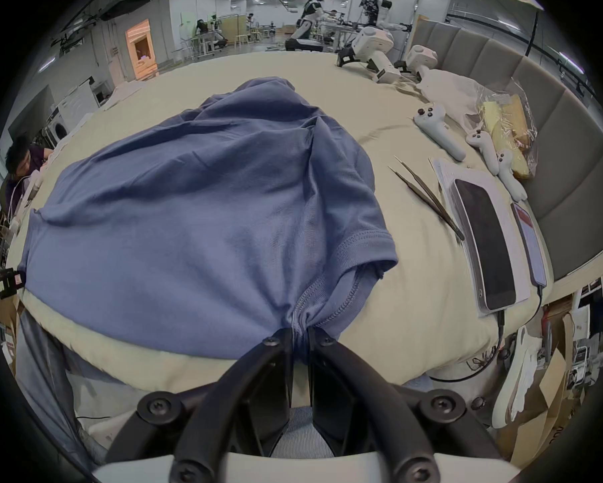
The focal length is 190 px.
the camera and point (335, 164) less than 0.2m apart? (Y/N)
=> Y.
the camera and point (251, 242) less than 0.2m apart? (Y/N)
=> Y.
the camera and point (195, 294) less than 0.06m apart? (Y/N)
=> N.
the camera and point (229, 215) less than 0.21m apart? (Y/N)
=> Y.
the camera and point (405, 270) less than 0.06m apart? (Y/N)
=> N.
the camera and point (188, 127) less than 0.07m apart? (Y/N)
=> N.
